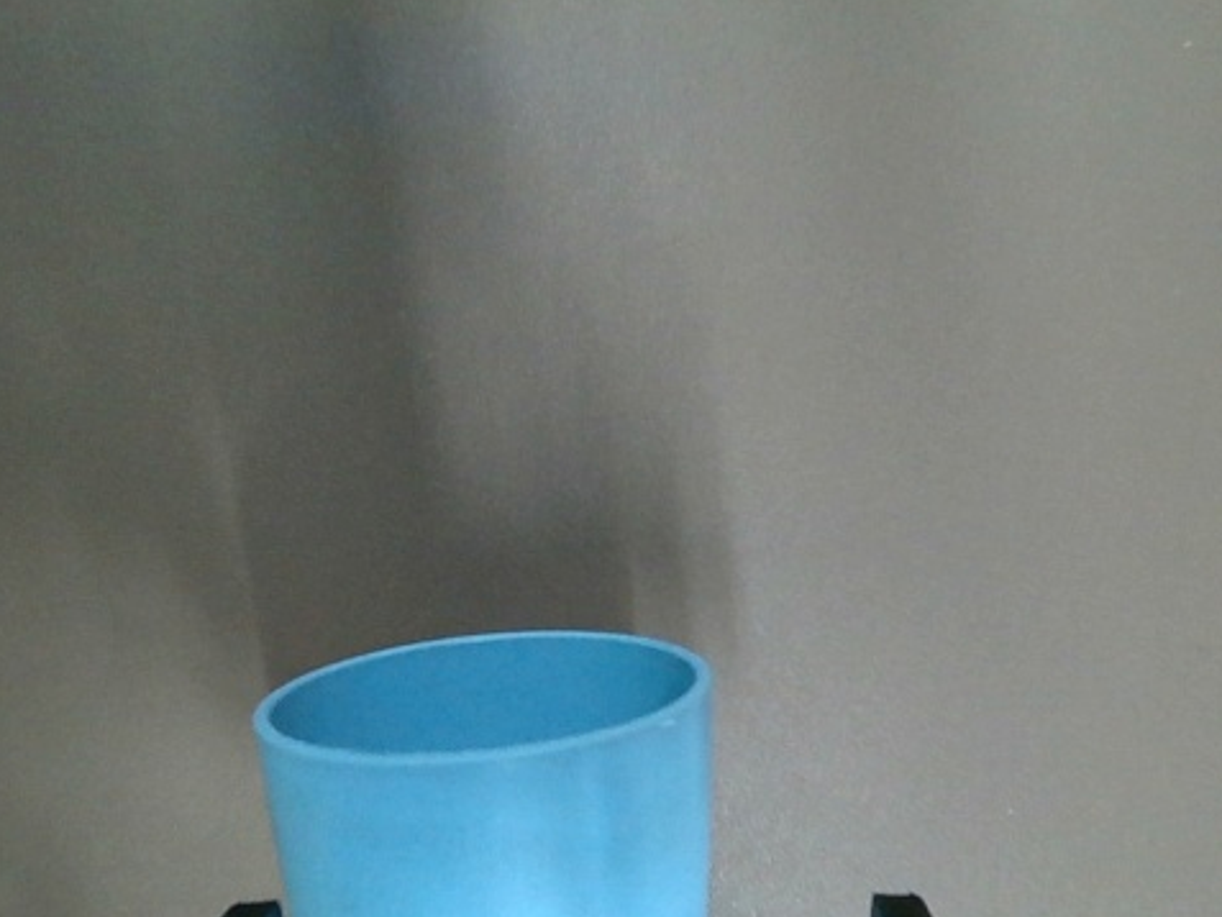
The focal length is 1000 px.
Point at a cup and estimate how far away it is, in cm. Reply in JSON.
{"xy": [490, 797], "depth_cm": 13.4}
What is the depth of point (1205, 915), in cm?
23.7
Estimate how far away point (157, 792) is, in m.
0.202
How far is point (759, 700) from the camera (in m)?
0.217
